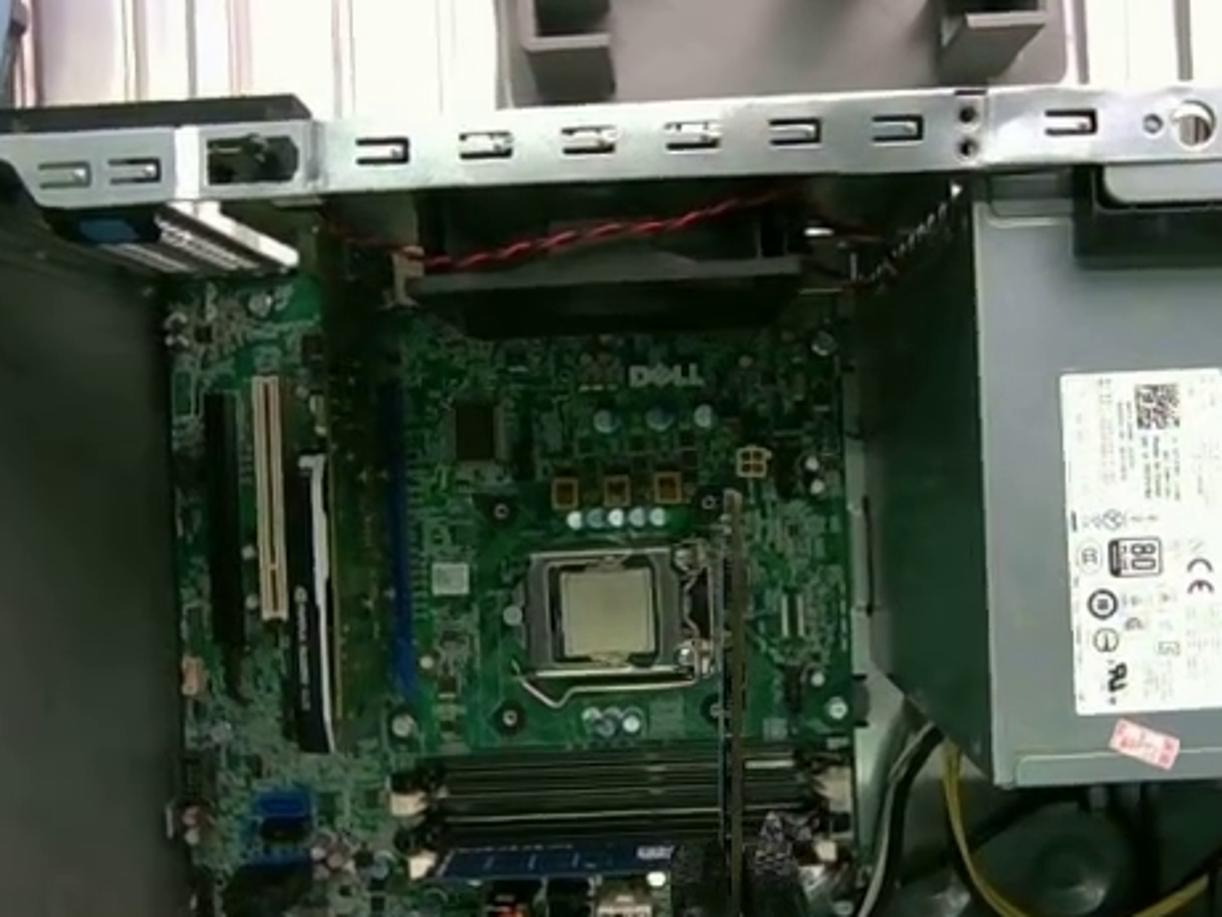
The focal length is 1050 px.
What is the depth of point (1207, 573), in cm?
23.8
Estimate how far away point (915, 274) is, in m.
0.297
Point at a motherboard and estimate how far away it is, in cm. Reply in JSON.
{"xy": [467, 618], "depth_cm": 38.0}
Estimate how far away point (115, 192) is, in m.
0.223
